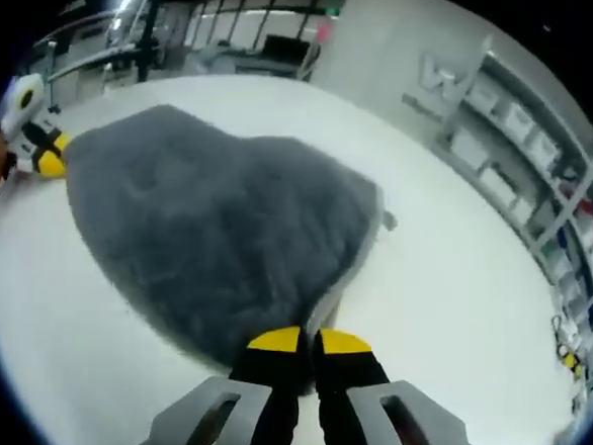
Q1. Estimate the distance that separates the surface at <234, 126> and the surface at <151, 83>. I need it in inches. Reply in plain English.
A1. Going straight from the surface at <234, 126> to the surface at <151, 83> covers 17.5 inches.

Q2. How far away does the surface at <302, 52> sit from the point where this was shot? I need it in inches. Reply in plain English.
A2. The distance from the camera to the surface at <302, 52> comes out to 102.0 inches.

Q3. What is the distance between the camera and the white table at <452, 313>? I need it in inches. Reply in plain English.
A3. The z-distance from the camera to the white table at <452, 313> is 6.7 inches.

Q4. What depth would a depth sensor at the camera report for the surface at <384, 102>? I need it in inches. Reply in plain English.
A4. The range from the camera to the surface at <384, 102> is 82.2 inches.

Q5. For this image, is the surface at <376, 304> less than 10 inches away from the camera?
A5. yes

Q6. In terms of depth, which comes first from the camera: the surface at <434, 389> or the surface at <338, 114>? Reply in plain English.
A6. The surface at <434, 389> and the surface at <338, 114> differ in depth, and the closer of them is the surface at <434, 389>.

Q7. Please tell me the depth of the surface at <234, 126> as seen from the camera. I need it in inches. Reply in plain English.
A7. In this image, the depth of the surface at <234, 126> is roughly 11.9 inches.

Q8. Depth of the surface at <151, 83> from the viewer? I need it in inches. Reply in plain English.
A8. Measured from the camera, the surface at <151, 83> is 16.7 inches away.

